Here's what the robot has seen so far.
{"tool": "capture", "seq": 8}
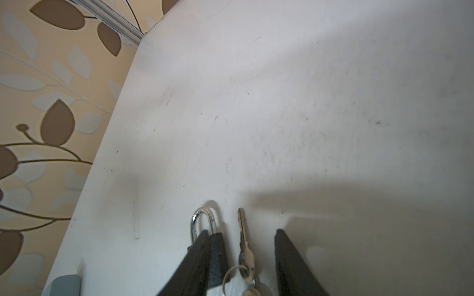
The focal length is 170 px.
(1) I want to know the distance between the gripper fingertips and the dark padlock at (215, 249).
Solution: 31 mm.
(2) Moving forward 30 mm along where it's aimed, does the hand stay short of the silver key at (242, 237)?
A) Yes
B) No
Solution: B) No
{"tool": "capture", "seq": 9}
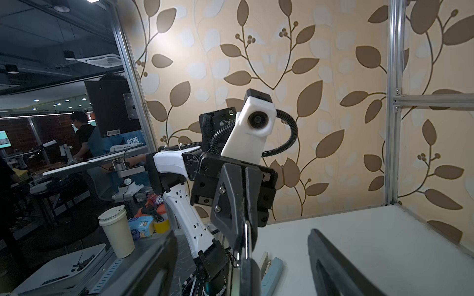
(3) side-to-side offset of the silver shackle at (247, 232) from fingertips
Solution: 5 mm right.
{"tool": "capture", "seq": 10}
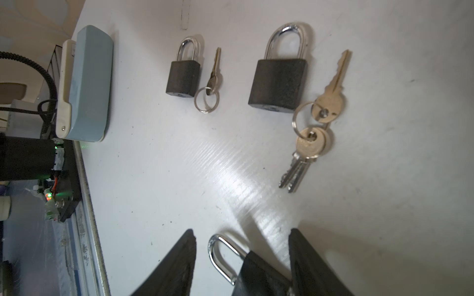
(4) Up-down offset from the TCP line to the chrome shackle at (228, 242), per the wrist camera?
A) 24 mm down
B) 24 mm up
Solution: A) 24 mm down
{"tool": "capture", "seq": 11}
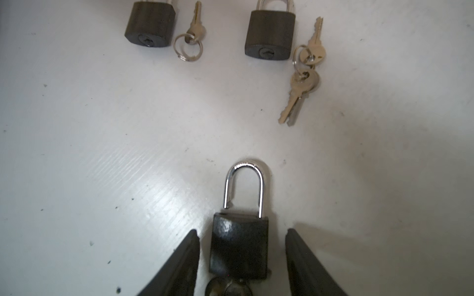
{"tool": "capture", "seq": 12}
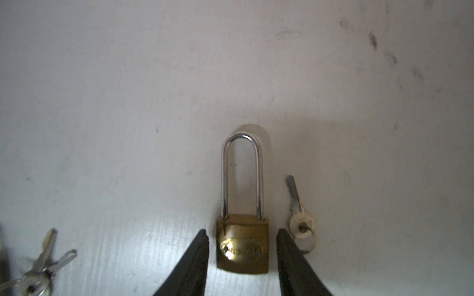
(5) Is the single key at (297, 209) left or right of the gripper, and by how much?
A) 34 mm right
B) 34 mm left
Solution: A) 34 mm right
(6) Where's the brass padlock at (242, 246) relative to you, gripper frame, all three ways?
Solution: 1 mm right, 2 mm down, 3 mm back.
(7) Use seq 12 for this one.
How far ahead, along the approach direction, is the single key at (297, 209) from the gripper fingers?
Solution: 11 mm.
